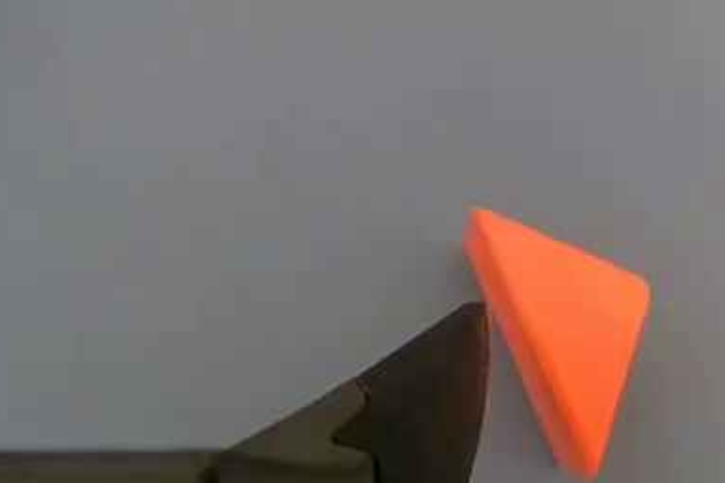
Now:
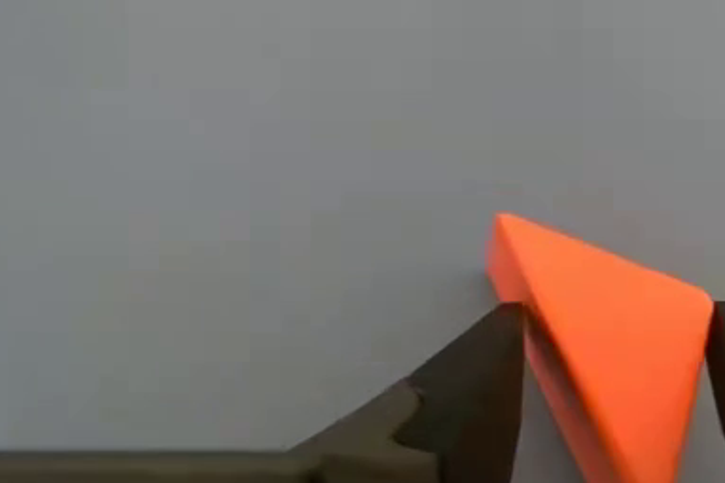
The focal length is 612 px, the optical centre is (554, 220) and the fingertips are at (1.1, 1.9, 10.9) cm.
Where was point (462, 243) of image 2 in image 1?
[441, 224]
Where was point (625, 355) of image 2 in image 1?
[580, 332]
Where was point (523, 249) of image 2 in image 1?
[494, 239]
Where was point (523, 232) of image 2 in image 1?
[495, 224]
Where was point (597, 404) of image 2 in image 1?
[555, 370]
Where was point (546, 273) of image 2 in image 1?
[514, 262]
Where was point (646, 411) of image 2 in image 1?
[594, 378]
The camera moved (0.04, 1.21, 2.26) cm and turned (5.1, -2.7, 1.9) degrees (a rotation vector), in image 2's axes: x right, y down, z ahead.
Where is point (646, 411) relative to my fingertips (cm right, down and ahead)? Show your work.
Match in image 1: (594, 378)
Lens distortion: small
Without the rotation = (594, 378) rotated by (-5.1, 2.7, -1.9) degrees = (631, 437)
Disparity in y = 437 − 411 = 26 px
Pixels from centre = 437 − 220 = 217 px
Depth = (focal length × move down − pixels from centre × move ahead) ÷ disparity = (612 × 1.21 − 217 × 2.26) ÷ 26 = (740.52 − 490.42) ÷ 26 = 250.1 ÷ 26 = 9.6 cm
Right of the camera = (x − centre x) × depth ÷ focal length = (646 − 554) × 9.6 ÷ 612 = 1.4 cm
Down from the camera = (y − centre y) × depth ÷ focal length = (411 − 220) × 9.6 ÷ 612 = 3.0 cm
From the fingertips = (right, down, depth) − fingertips = (1.4, 3.0, 9.6) − (1.1, 1.9, 10.9) = (0.3, 1.1, -1.3) cm
Would closing now pinch that exact spot? yes
